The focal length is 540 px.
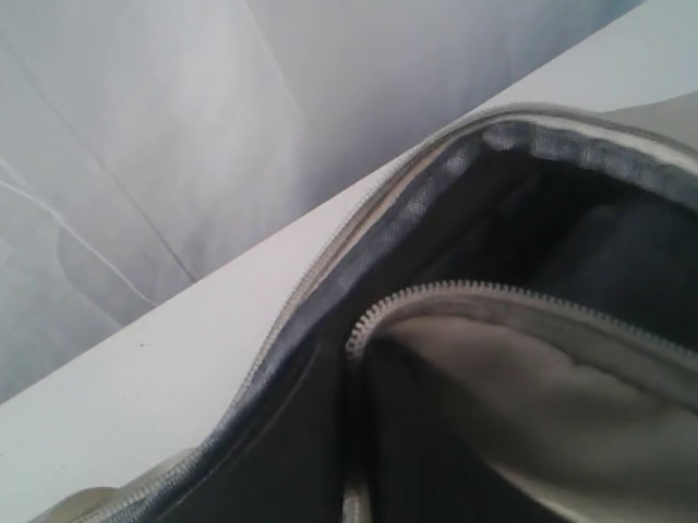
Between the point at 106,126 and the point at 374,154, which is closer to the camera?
the point at 106,126

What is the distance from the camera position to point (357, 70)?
18.19 inches

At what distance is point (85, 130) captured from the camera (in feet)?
1.281

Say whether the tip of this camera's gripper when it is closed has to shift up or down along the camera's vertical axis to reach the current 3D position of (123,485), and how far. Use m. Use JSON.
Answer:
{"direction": "down", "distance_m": 0.122}

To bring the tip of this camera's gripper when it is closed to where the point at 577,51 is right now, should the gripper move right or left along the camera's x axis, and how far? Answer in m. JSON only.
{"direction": "right", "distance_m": 0.238}

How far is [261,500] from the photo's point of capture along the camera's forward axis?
6.3 cm

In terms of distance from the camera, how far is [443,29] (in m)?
0.481

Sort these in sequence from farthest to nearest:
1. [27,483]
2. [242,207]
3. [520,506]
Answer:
[242,207] > [27,483] > [520,506]

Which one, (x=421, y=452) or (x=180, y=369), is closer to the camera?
(x=421, y=452)

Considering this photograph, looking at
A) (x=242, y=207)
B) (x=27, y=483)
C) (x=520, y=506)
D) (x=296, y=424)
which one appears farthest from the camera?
(x=242, y=207)

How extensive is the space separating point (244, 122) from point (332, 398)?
383 mm

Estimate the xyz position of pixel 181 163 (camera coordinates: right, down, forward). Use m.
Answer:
(-0.136, -0.060, 0.440)

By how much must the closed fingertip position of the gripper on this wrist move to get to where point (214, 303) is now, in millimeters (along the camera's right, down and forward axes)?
(-108, 21, 310)

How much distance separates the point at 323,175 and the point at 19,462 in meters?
0.328

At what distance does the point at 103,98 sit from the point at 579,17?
1.553 ft

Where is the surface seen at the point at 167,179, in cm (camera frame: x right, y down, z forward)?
(-14.8, -4.8, 44.2)

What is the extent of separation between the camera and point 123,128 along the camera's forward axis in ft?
1.319

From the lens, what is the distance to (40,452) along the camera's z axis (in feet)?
1.240

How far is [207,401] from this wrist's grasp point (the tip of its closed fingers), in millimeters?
271

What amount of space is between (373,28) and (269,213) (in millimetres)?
188

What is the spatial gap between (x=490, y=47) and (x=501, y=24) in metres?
0.022

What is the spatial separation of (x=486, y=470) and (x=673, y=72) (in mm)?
545

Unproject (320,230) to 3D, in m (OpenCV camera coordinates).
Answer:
(-0.024, -0.006, 0.462)

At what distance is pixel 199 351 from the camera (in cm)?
39.5

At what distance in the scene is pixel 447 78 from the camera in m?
0.520

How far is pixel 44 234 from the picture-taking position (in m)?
0.421

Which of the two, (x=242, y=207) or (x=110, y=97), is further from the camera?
(x=242, y=207)
